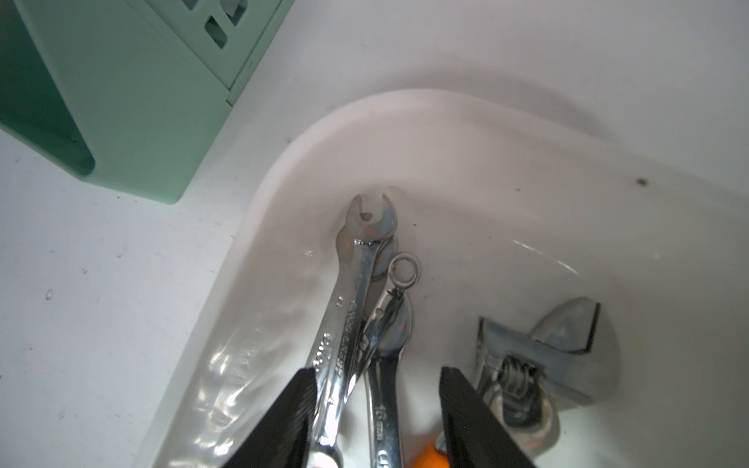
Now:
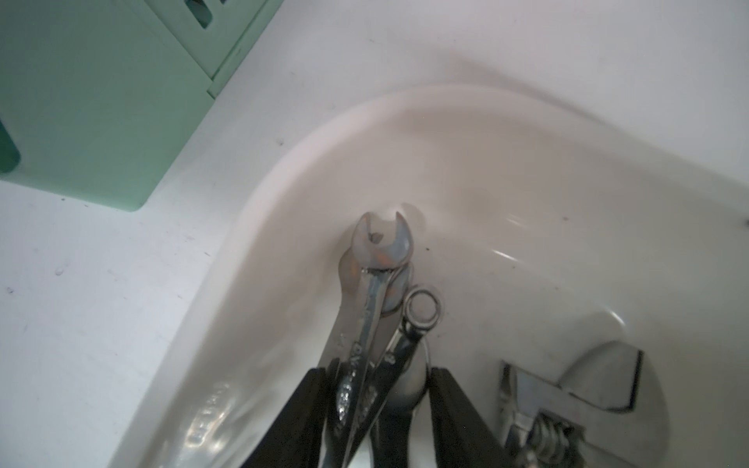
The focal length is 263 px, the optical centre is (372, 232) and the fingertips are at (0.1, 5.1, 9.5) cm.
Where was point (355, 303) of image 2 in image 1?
[350, 270]
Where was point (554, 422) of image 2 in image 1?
[520, 364]
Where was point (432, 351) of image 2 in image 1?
[417, 308]
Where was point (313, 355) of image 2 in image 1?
[318, 314]
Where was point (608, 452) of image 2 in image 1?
[566, 387]
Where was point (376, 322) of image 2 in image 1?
[367, 285]
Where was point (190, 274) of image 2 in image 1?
[220, 253]
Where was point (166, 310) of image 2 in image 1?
[201, 282]
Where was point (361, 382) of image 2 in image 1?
[356, 333]
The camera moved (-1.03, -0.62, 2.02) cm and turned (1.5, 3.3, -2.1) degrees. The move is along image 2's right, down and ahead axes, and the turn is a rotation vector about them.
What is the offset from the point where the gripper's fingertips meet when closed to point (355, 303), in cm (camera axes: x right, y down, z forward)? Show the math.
Match in image 1: (350, 270)
Lens distortion: small
Corrected for the turn = (350, 270) rotated by (-1.5, -3.3, 2.1) degrees = (333, 276)
Disparity in y = 276 - 303 = -27 px
Pixels from centre = 276 - 232 = 44 px
Depth = (focal length · move down - pixels from centre · move ahead) / disparity = (263 · (-0.62) - 44 · 2.02) / (-27) = (-163.06 - 88.88) / (-27) = -251.94 / (-27) = 9.3 cm
Right of the camera ≈ -0.6 cm
Down from the camera ≈ 2.3 cm
From the fingertips = (right, down, depth) - fingertips = (-0.6, 2.3, 9.3) - (0.1, 5.1, 9.5) = (-0.7, -2.8, -0.2) cm
Between the fingers? no
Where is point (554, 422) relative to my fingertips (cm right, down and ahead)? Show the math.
Match in image 1: (520, 364)
Lens distortion: small
Corrected for the turn = (520, 364) rotated by (-1.5, -3.3, 2.1) degrees = (498, 374)
Disparity in x = 498 - 554 = -56 px
Pixels from centre = 498 - 372 = 126 px
Depth = (focal length · move right - pixels from centre · move ahead) / disparity = (263 · (-1.03) - 126 · 2.02) / (-56) = (-270.89 - 254.52) / (-56) = -525.41 / (-56) = 9.4 cm
Right of the camera ≈ 6.5 cm
Down from the camera ≈ 6.4 cm
From the fingertips = (right, down, depth) - fingertips = (6.5, 6.4, 9.4) - (0.1, 5.1, 9.5) = (6.4, 1.3, -0.1) cm
Between the fingers? no
